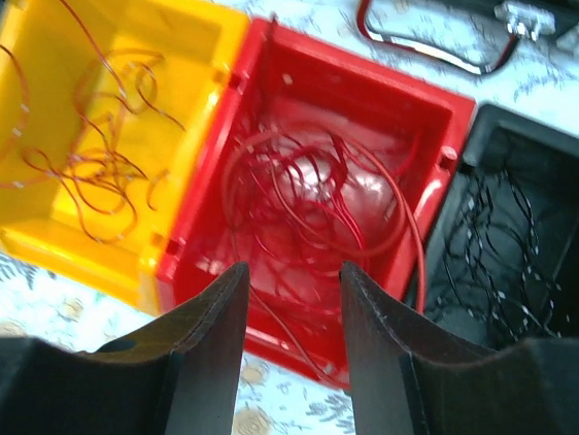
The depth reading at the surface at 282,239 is 27.7cm.
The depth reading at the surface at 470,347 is 7.1cm.
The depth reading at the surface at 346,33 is 27.4cm.
